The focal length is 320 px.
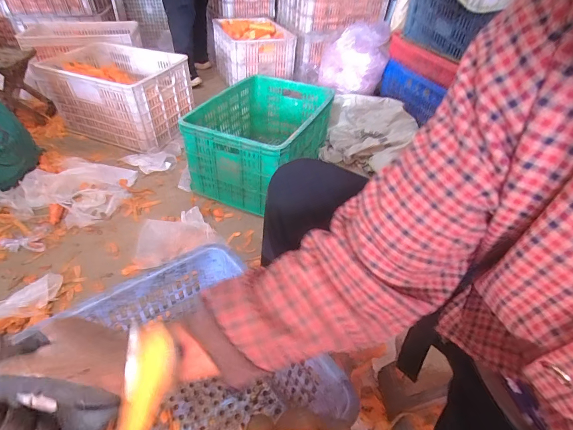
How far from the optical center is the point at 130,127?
116.5 cm

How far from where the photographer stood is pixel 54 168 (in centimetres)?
109.7

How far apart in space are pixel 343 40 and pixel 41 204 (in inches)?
49.74

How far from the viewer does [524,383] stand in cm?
28.2

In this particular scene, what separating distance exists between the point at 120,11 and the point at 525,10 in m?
2.62

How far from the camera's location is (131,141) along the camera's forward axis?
1203mm

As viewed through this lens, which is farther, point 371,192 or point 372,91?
point 372,91

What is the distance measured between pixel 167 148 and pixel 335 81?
29.47 inches

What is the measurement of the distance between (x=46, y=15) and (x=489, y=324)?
2574 millimetres

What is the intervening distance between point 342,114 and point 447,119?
1.18 metres

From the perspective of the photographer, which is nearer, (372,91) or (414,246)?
(414,246)

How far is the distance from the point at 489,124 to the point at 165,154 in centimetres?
116.2

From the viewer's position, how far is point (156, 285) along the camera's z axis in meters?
0.52

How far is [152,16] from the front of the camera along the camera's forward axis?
222.4 centimetres

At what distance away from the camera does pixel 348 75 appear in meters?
1.33

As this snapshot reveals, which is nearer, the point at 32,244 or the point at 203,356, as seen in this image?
the point at 203,356

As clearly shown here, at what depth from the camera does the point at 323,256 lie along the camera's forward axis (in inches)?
11.46

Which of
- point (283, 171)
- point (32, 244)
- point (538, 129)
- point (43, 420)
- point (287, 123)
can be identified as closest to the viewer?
point (538, 129)

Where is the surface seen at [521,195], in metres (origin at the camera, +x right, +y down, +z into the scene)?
(0.144, -0.012, 0.203)

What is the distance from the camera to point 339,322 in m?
0.27

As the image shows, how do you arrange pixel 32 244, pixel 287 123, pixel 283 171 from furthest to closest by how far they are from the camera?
pixel 287 123 > pixel 32 244 > pixel 283 171

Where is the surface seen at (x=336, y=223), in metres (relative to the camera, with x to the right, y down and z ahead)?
(0.045, 0.007, 0.292)

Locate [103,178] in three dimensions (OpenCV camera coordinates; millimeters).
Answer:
(-636, -127, 1059)
